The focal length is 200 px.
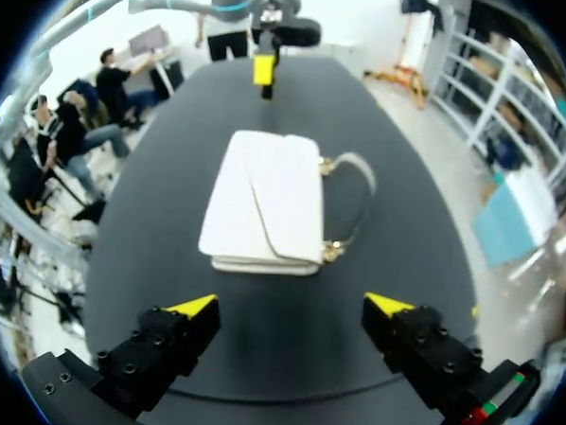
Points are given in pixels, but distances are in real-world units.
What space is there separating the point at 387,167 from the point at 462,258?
226 millimetres

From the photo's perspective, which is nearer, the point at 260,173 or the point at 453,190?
the point at 260,173

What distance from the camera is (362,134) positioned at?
0.40 m

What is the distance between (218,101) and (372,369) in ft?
2.18

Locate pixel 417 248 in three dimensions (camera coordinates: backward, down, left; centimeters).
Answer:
(-25.6, 5.3, -20.7)

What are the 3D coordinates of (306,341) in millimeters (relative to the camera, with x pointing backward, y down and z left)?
(-197, 148, -26)

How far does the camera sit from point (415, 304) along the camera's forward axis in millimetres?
212

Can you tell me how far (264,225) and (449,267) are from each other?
298 millimetres

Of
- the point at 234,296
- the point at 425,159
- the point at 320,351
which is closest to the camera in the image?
the point at 320,351

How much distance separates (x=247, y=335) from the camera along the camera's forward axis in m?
0.20

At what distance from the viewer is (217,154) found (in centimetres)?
35.9

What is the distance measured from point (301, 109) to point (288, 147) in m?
0.23

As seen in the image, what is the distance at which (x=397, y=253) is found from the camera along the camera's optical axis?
0.832ft

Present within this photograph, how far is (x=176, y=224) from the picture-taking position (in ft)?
0.92

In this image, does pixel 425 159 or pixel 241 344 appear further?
pixel 425 159

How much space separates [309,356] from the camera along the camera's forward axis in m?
0.19

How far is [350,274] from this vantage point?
0.24 meters

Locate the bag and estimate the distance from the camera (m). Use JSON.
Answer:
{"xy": [266, 203], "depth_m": 0.228}
